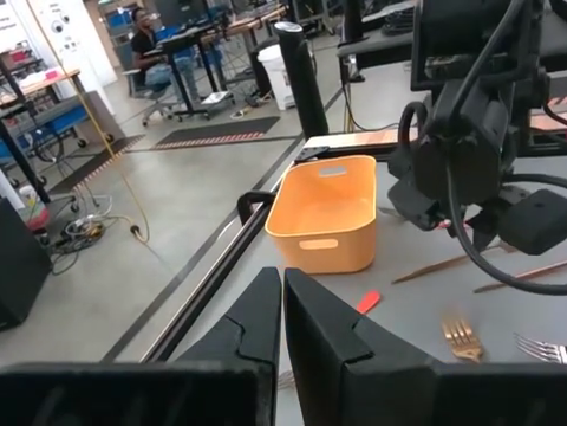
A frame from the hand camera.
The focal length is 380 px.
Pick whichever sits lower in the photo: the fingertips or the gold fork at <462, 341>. The gold fork at <462, 341>
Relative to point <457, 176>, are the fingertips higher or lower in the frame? Lower
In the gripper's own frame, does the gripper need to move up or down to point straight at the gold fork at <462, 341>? Down
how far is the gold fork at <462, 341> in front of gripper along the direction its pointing Roughly 21.2 cm
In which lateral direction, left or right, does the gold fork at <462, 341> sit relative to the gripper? Right
